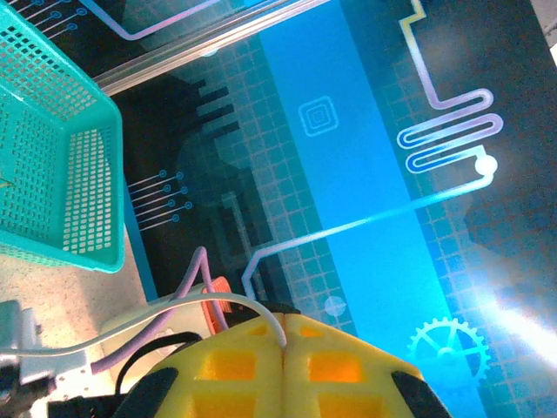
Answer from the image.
| distance from camera to the spot at (x=79, y=193) | 22.9 inches |
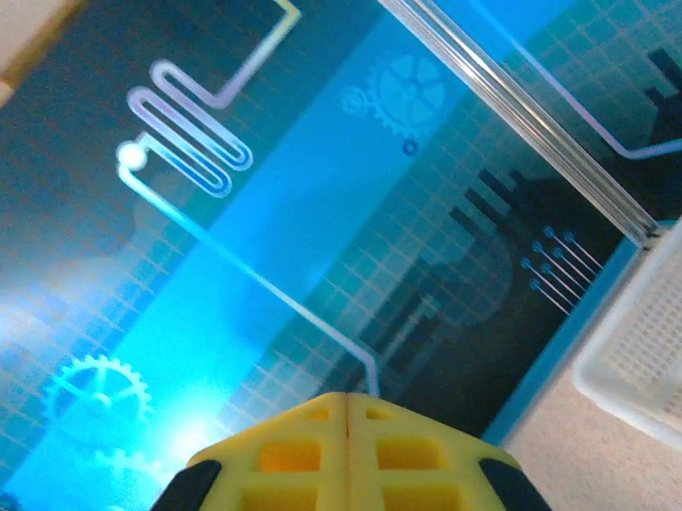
| distance from camera to the spot at (x=655, y=415) | 19.8 inches |
